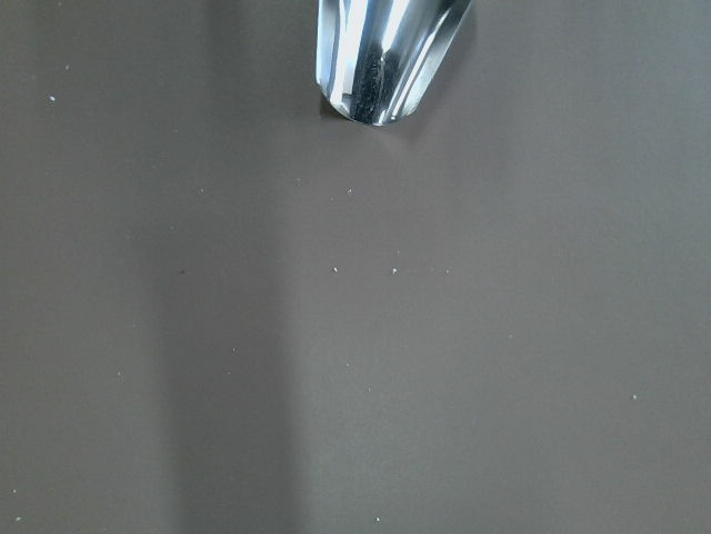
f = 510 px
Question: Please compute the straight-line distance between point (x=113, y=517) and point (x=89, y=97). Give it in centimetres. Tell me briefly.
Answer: approx 30.0 centimeters

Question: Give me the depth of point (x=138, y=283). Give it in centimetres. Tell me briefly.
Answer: Looks like 36.1 centimeters.

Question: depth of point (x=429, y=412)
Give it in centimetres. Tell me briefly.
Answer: I'd estimate 36.7 centimeters.

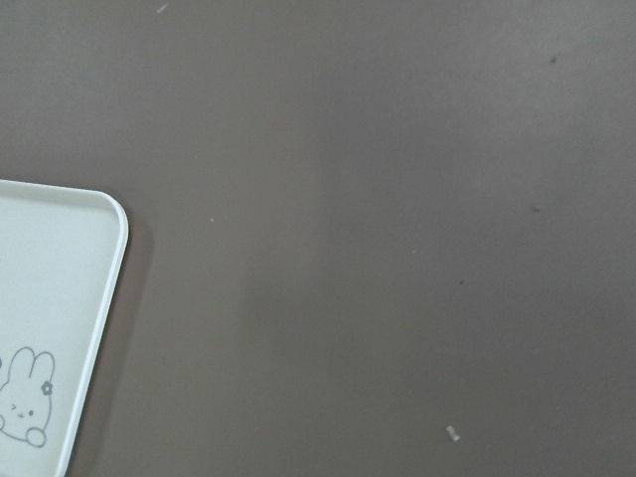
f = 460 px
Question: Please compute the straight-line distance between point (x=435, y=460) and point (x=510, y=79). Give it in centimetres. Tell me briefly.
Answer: approx 22.6 centimeters

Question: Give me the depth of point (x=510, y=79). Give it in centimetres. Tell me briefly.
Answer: Looks like 28.1 centimeters.

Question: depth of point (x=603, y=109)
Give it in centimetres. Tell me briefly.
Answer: I'd estimate 26.1 centimeters.

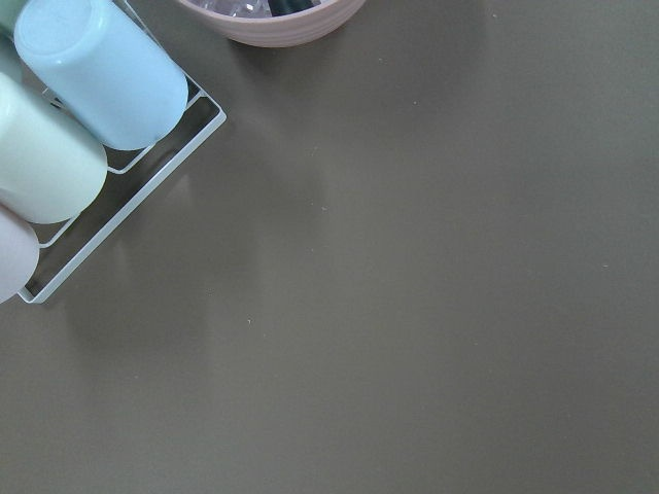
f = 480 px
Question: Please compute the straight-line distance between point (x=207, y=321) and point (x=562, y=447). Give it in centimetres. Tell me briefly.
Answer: approx 29.1 centimeters

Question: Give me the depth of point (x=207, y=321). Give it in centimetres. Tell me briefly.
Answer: Looks like 38.9 centimeters.

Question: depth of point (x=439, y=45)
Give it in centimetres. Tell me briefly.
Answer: I'd estimate 40.5 centimeters.

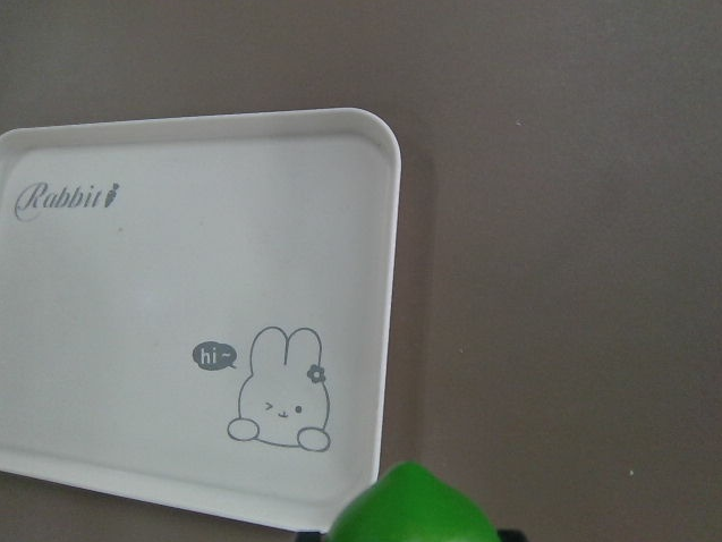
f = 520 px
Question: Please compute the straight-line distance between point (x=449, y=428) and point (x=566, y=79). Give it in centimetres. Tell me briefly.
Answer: approx 18.7 centimeters

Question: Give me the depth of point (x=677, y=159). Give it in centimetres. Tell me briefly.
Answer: Looks like 24.7 centimeters.

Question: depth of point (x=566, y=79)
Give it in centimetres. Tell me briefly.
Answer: I'd estimate 26.9 centimeters.

